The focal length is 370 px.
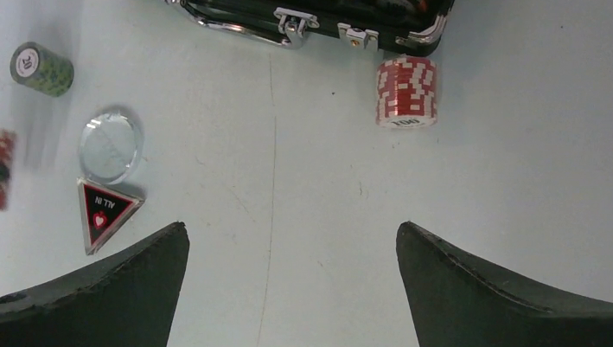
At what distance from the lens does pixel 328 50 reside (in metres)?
0.294

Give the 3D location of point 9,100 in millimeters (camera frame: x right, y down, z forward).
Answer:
(-303, -74, 367)

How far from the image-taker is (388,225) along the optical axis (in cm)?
26.7

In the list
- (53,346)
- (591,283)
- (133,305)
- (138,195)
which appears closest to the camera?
(53,346)

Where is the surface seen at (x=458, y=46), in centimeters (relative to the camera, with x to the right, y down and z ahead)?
(10.8, -9.1, 27.2)

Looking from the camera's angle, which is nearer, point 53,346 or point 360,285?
point 53,346

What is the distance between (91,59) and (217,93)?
14.2 centimetres

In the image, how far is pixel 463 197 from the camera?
258mm

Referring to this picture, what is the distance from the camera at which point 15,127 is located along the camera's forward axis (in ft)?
1.184

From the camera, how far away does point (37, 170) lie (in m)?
0.347

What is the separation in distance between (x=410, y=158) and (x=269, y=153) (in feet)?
0.349

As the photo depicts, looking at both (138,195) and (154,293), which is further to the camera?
(138,195)

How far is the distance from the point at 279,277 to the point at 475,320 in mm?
209

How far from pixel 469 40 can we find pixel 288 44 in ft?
0.435

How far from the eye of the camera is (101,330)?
0.267ft

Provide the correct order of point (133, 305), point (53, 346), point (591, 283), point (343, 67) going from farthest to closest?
point (343, 67), point (591, 283), point (133, 305), point (53, 346)

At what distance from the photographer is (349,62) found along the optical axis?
289 mm

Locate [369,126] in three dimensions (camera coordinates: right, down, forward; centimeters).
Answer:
(4.6, -3.4, 27.9)

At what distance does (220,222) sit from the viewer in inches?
11.68

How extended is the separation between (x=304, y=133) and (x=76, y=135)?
22.1 cm

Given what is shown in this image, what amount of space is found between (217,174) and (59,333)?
239mm

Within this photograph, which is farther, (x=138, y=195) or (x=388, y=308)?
(x=138, y=195)

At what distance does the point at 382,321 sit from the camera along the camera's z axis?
0.850 feet
